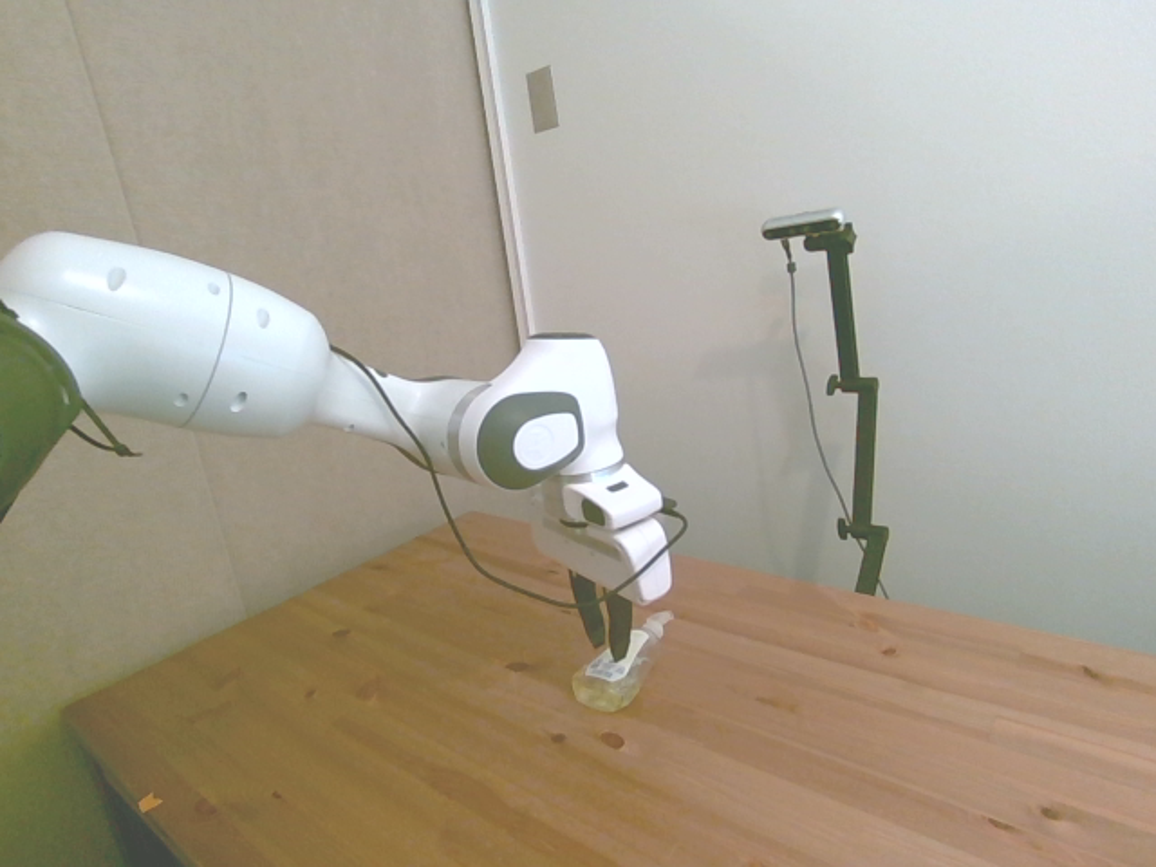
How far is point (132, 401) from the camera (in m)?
0.427
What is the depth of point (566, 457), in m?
0.629
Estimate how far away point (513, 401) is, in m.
0.601
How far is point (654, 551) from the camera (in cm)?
65.7
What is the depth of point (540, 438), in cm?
61.0
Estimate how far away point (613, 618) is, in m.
0.728
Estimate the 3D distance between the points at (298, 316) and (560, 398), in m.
0.231
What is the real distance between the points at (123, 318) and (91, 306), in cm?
1.6
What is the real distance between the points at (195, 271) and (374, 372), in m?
0.211
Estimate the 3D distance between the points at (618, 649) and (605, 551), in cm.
12.7
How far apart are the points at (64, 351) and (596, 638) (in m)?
0.560
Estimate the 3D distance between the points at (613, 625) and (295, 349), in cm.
42.8
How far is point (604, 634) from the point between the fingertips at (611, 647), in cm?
1.7
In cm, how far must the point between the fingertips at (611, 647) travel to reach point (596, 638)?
1.8
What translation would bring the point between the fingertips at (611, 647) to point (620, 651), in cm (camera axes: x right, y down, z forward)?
0.9, -0.2, -2.0
